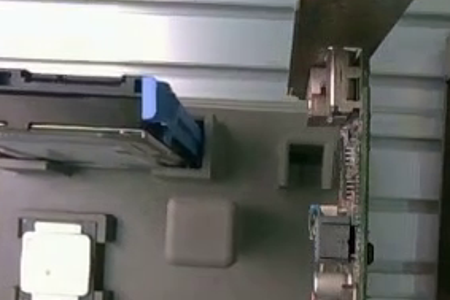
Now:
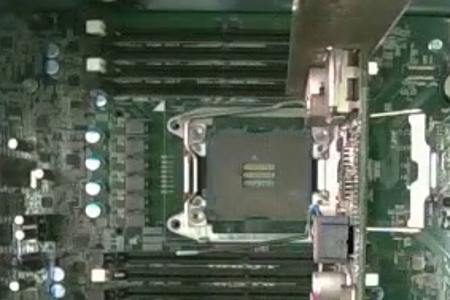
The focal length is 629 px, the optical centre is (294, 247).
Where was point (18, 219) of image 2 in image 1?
out of view
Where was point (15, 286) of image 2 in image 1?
out of view
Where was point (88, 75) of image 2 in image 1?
out of view
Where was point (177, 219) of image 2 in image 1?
out of view
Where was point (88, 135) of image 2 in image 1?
out of view
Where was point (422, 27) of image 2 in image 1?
out of view
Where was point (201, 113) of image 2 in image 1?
out of view
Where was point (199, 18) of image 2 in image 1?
out of view
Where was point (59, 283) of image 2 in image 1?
out of view
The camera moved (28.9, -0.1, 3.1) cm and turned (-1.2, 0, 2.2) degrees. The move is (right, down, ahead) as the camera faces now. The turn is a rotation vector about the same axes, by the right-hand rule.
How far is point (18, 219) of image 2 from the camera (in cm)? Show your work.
In image 1: out of view, so can't triangulate
Depth ≈ 34.2 cm
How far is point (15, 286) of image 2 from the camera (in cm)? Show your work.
In image 1: out of view, so can't triangulate
Depth ≈ 34.6 cm
